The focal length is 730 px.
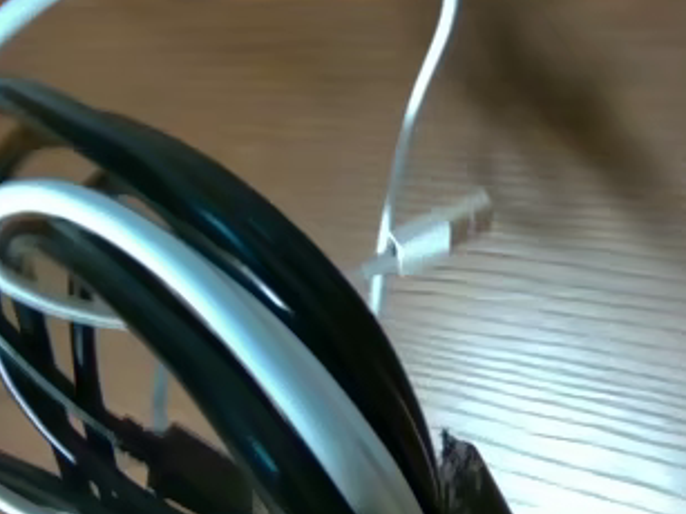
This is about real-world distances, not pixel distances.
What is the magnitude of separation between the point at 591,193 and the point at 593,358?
53 mm

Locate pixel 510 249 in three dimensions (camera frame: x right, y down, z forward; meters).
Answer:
(0.055, -0.003, 0.234)

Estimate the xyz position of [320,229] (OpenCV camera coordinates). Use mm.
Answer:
(-8, -10, 268)

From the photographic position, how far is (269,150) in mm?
272

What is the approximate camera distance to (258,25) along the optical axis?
264 mm

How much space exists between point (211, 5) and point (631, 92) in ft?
0.507

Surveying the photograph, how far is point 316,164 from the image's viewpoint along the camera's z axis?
26.3 cm

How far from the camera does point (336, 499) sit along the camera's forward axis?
0.074 meters

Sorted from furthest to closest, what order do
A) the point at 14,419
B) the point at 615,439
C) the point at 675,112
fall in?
the point at 14,419 > the point at 615,439 > the point at 675,112

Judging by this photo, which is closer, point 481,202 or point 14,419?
point 481,202

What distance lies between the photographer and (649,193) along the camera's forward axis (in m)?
0.210

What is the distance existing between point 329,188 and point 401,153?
3.3 centimetres

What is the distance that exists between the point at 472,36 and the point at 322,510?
0.610 feet

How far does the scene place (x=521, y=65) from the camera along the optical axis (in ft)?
0.725

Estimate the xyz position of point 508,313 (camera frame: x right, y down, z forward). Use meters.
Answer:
(0.055, 0.019, 0.239)

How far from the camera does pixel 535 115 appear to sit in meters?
0.222

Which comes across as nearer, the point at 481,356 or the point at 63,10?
the point at 481,356

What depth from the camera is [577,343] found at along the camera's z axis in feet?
0.752

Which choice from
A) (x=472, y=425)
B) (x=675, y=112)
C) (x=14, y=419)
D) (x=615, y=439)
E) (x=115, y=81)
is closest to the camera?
(x=675, y=112)

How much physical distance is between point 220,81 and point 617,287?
162 millimetres

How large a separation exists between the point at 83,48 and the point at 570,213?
210mm

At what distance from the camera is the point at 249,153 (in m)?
0.276

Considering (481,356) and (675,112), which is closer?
(675,112)
